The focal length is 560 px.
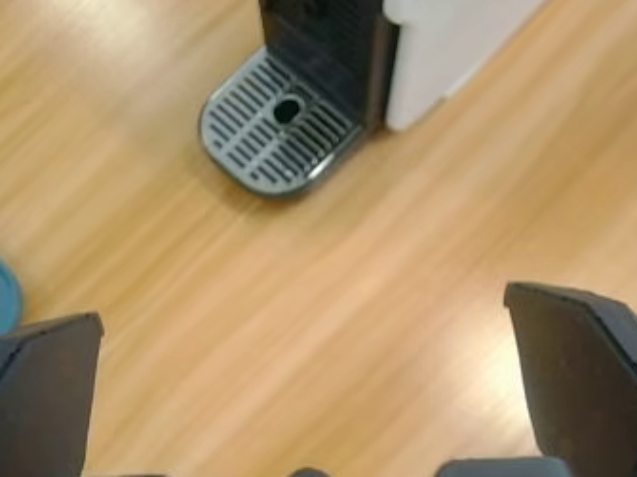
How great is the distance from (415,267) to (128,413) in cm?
19.4

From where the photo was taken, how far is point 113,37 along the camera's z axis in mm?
417

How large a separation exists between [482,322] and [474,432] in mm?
66

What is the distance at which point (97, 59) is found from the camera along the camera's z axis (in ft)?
1.35

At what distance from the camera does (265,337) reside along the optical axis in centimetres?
33.4

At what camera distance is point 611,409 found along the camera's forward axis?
0.277ft

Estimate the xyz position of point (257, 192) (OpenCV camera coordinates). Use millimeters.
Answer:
(-36, -26, 347)

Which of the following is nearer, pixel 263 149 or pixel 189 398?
pixel 189 398

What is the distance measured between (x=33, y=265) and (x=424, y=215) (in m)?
0.25

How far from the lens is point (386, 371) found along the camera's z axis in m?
0.32

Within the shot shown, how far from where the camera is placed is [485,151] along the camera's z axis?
37.8 cm

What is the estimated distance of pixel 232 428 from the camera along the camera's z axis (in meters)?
0.31

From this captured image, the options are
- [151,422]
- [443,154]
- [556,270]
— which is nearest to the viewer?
[151,422]

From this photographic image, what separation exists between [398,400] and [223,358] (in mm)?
107

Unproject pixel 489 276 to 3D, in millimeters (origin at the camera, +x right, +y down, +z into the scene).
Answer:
(103, 23, 345)

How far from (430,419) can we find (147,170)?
237 millimetres

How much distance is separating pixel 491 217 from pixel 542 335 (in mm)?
259

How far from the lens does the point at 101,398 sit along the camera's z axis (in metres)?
0.32

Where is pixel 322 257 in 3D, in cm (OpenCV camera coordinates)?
(0.2, 1.2, 35.3)

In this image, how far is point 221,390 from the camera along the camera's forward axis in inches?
12.68

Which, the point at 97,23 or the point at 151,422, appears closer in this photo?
the point at 151,422

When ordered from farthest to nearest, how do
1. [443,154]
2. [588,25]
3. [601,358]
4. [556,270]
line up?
[588,25]
[443,154]
[556,270]
[601,358]
